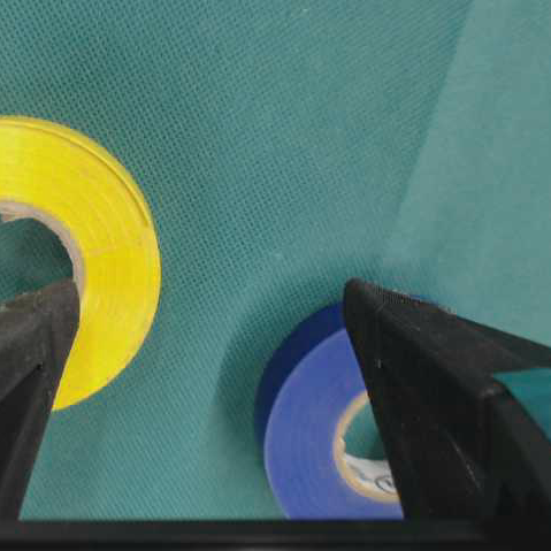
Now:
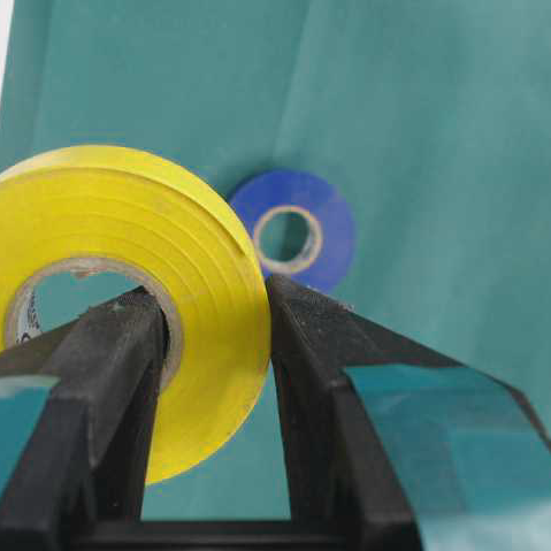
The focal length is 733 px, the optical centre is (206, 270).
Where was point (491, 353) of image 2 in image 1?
out of view
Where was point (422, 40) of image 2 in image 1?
out of view
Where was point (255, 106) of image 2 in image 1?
[356, 169]
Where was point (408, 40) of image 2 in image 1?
out of view
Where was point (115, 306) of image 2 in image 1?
on the gripper
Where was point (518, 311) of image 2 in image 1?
out of view
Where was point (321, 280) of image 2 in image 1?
hidden
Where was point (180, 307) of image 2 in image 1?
moved
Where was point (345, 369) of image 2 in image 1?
on the gripper
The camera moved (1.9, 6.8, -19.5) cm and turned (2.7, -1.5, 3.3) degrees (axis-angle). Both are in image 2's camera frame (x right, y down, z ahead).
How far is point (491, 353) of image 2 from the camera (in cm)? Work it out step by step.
Same point in image 1: out of view, so can't triangulate
Estimated depth ~ 44.2 cm
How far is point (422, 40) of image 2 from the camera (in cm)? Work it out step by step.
Same point in image 1: out of view, so can't triangulate
Estimated depth ~ 40.1 cm
